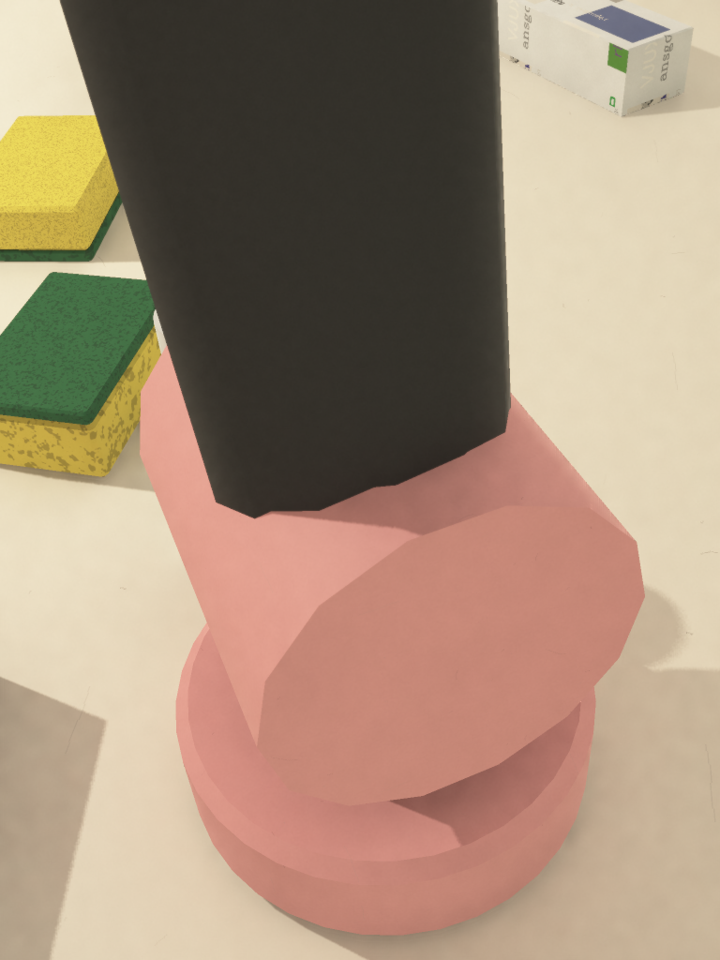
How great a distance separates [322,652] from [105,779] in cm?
14.7

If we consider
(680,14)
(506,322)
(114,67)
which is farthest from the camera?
(680,14)

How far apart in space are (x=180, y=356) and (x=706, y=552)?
233 mm

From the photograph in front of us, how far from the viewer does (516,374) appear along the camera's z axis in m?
0.445

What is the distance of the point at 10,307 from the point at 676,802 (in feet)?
1.186

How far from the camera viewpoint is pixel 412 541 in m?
0.191

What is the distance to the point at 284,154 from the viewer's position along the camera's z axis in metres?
0.153

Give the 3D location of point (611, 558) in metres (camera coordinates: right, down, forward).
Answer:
(0.050, 0.016, 0.218)

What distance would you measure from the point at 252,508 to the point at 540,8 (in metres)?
0.512

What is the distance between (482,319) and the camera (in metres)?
0.192

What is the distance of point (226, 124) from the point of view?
150 mm

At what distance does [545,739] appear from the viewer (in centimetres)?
28.0

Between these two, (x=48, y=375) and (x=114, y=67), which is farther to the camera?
(x=48, y=375)

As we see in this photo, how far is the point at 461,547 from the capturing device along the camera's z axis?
0.198m

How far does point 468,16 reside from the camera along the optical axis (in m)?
0.155

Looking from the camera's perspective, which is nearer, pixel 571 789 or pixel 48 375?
pixel 571 789

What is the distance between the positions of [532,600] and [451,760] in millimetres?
50

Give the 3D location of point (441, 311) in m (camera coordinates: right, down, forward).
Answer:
(0.013, -0.028, 0.181)

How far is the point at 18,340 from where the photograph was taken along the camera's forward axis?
1.399 feet

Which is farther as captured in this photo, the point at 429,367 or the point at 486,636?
the point at 486,636

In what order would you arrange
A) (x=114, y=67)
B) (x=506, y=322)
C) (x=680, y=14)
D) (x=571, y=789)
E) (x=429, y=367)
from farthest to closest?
(x=680, y=14)
(x=571, y=789)
(x=506, y=322)
(x=429, y=367)
(x=114, y=67)

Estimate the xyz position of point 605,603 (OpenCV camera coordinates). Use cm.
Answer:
(5.1, 2.6, 22.8)

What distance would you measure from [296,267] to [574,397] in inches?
11.09
